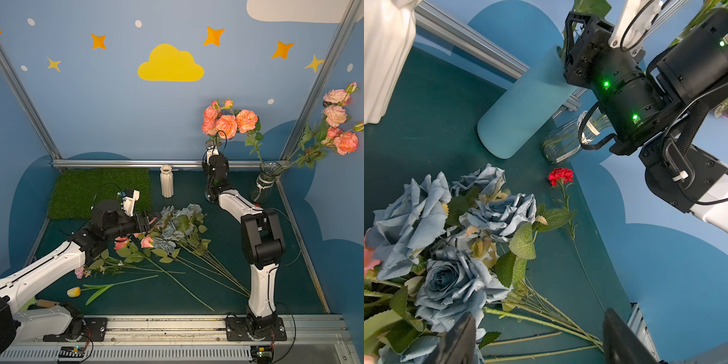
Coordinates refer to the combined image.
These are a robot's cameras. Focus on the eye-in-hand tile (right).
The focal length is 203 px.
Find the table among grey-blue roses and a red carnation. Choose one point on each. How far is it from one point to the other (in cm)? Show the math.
Table among grey-blue roses: at (457, 164), depth ≈ 35.4 cm
Red carnation: at (560, 176), depth ≈ 53.8 cm
Offset in the image plane ≈ 19.7 cm
Depth offset = 53.8 - 35.4 = 18.4 cm
Straight-line distance = √(offset in the image plane² + depth offset²) = √(19.7² + 18.4²) = 27.0 cm
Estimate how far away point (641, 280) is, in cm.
64.3
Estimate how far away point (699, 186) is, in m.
0.218
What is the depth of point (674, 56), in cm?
19.9
